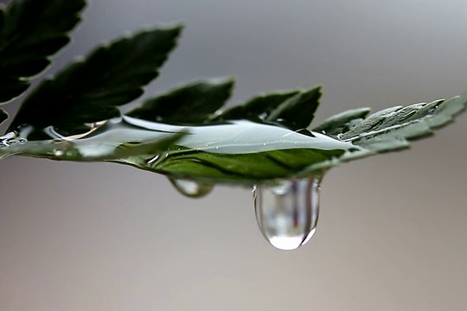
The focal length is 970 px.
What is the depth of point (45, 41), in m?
0.060
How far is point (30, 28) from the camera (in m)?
0.059
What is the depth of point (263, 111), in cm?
6.8
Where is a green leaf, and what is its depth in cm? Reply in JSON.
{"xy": [98, 82], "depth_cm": 6.1}
